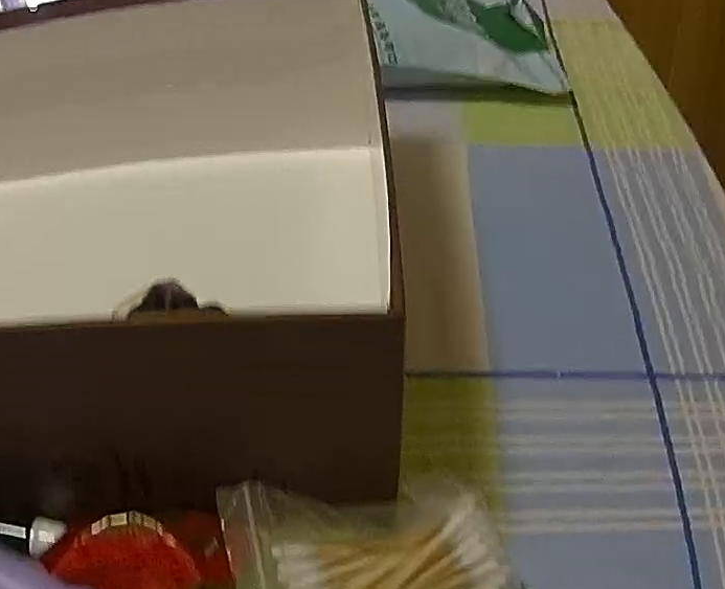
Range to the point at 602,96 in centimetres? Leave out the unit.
49.6

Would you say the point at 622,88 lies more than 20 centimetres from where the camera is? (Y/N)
Y.

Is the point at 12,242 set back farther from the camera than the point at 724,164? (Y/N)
N.

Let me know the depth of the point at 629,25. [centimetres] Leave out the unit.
69.8

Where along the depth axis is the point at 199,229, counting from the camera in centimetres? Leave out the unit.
40.6

